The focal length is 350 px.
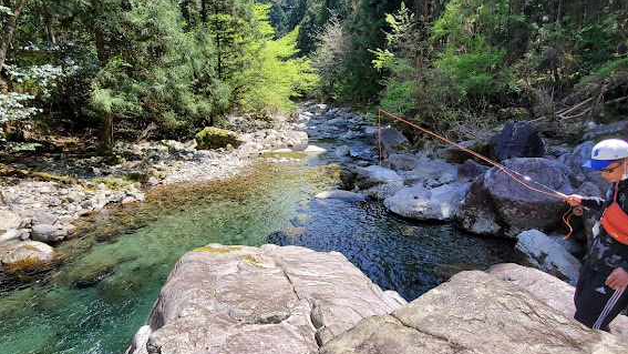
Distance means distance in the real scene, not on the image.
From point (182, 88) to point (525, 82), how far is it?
1247 centimetres

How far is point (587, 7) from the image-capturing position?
1376 centimetres

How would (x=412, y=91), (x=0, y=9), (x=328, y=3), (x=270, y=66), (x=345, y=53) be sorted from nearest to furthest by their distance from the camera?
1. (x=0, y=9)
2. (x=412, y=91)
3. (x=270, y=66)
4. (x=345, y=53)
5. (x=328, y=3)

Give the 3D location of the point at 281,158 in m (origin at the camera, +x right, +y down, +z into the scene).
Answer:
(-1.37, -0.78, 14.83)

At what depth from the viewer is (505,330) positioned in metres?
1.83

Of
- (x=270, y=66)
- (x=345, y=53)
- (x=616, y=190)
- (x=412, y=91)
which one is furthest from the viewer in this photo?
(x=345, y=53)

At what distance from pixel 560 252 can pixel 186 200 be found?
835 centimetres

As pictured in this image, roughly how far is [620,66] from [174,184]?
13465 millimetres

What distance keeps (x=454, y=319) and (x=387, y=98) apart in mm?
16008

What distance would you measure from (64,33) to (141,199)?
269 inches

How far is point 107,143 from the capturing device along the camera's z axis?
12414 millimetres

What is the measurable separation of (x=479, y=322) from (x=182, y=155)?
13.7m

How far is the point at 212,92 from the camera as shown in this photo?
53.2 feet

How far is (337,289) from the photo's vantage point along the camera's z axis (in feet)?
12.7

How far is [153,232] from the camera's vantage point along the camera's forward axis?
740 cm

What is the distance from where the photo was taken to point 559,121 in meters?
11.5

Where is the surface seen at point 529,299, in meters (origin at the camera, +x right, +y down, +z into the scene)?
(1.25, 0.71, 2.08)

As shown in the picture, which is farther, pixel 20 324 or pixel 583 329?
pixel 20 324

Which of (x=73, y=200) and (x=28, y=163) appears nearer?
(x=73, y=200)

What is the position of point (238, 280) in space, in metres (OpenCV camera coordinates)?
(-0.83, 1.12, 3.80)

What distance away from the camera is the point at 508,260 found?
253 inches

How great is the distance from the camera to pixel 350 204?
9.37 metres

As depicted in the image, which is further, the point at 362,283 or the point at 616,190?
the point at 362,283
